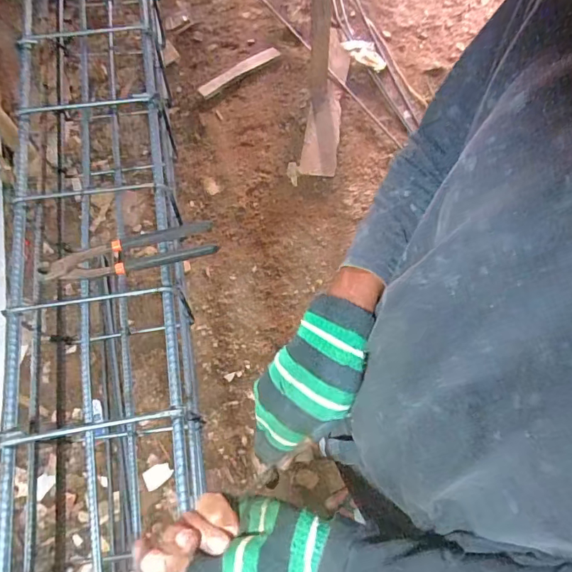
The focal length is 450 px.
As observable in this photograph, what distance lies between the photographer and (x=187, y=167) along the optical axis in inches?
66.62

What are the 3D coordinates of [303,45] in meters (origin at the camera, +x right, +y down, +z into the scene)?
(0.072, -0.993, 1.875)

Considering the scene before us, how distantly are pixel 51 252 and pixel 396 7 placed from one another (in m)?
1.72

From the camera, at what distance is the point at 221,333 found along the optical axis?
1.44 m

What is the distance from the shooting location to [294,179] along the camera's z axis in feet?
5.37

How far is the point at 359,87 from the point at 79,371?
1.44 m

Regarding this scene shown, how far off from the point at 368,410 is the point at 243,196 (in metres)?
1.31

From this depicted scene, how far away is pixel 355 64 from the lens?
5.869ft

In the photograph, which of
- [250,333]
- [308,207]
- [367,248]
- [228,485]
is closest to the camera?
[367,248]

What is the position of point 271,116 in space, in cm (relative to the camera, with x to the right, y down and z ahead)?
(-5.6, -65.4, 174.5)

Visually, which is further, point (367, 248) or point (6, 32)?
point (6, 32)

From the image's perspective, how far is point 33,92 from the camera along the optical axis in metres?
1.82

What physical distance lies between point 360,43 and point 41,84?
1.27 m

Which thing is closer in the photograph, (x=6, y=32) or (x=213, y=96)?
(x=213, y=96)

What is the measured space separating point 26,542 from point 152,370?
1.859ft

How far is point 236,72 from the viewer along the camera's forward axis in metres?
1.83

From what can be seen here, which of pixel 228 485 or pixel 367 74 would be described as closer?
pixel 228 485

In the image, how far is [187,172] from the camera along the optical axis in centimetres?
167.9

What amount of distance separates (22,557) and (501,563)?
1.38 metres

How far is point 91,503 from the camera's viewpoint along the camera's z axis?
51.58 inches

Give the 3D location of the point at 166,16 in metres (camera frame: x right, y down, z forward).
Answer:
(-0.531, -1.196, 2.015)

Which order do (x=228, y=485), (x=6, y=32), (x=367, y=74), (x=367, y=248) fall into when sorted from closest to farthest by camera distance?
(x=367, y=248) < (x=228, y=485) < (x=367, y=74) < (x=6, y=32)

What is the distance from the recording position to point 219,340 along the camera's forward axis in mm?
1430
